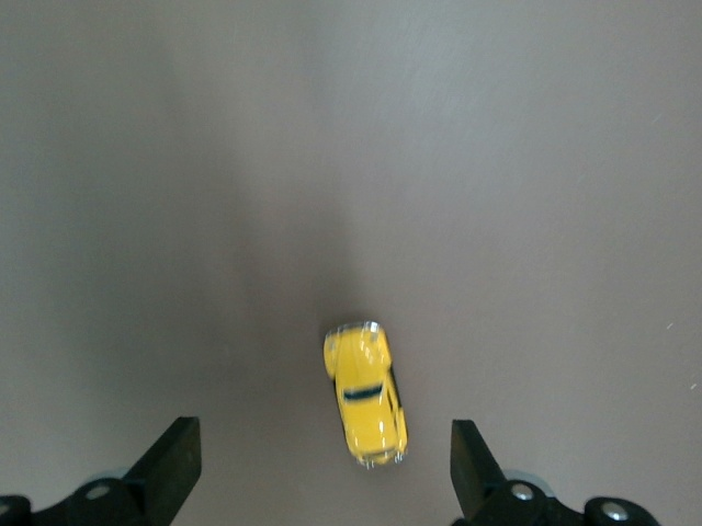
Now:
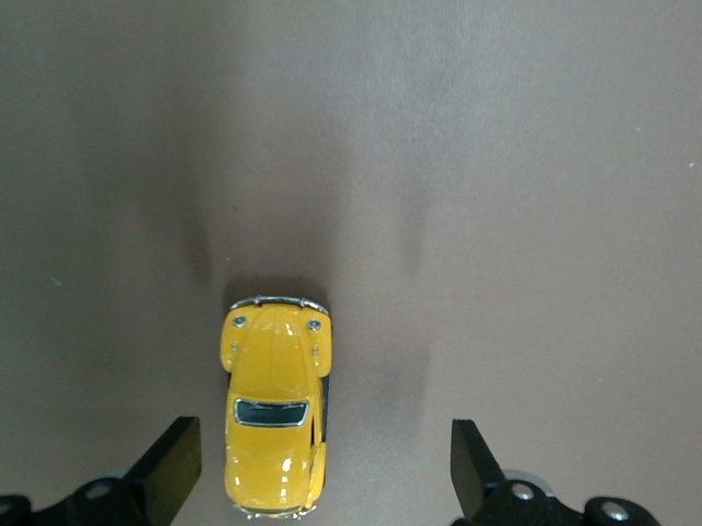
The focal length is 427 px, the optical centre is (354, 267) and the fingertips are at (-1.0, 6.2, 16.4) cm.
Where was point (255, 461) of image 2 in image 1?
[362, 426]
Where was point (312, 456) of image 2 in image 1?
[393, 416]
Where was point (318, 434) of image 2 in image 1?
[395, 402]
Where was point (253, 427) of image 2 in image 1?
[356, 406]
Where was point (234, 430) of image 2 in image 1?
[345, 410]
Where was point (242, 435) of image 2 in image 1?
[351, 412]
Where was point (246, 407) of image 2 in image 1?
[348, 395]
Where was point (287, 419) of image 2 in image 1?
[373, 396]
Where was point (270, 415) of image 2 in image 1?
[363, 397]
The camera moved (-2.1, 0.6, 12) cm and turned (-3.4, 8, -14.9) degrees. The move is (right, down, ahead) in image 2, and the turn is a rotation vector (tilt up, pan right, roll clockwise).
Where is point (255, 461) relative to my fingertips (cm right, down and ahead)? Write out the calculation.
In image 1: (362, 426)
Lens distortion: small
With the camera's turn undone = (362, 426) rotated by (3.4, -8, 14.9) degrees = (265, 389)
Disparity in y = 389 − 461 = -72 px
Pixels from centre = 389 − 267 = 122 px
Depth = (focal length × move down − pixels from centre × move ahead) / disparity = (427 × 0.6 − 122 × 12) / (-72) = (256.2 − 1464) / (-72) = -1207.8 / (-72) = 16.8 cm
Right of the camera = (x − centre x) × depth / focal length = (255 − 354) × 16.8 / 427 = -3.9 cm
Down from the camera = (y − centre y) × depth / focal length = (461 − 267) × 16.8 / 427 = 7.6 cm
From the fingertips = (right, down, depth) − fingertips = (-3.9, 7.6, 16.8) − (-1.0, 6.2, 16.4) = (-2.9, 1.4, 0.4) cm
Is that point where the fingertips would close? maybe
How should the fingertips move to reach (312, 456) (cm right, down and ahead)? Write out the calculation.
In image 1: (393, 416)
Lens distortion: small
With the camera's turn undone = (393, 416) rotated by (3.4, -8, 14.9) degrees = (298, 386)
Disparity in y = 386 − 456 = -70 px
Pixels from centre = 386 − 267 = 119 px
Depth = (focal length × move down − pixels from centre × move ahead) / disparity = (427 × 0.6 − 119 × 12) / (-70) = (256.2 − 1428) / (-70) = -1171.8 / (-70) = 16.7 cm
Right of the camera = (x − centre x) × depth / focal length = (312 − 354) × 16.7 / 427 = -1.6 cm
Down from the camera = (y − centre y) × depth / focal length = (456 − 267) × 16.7 / 427 = 7.4 cm
From the fingertips = (right, down, depth) − fingertips = (-1.6, 7.4, 16.7) − (-1.0, 6.2, 16.4) = (-0.6, 1.2, 0.3) cm
Is that point where the fingertips would close? maybe
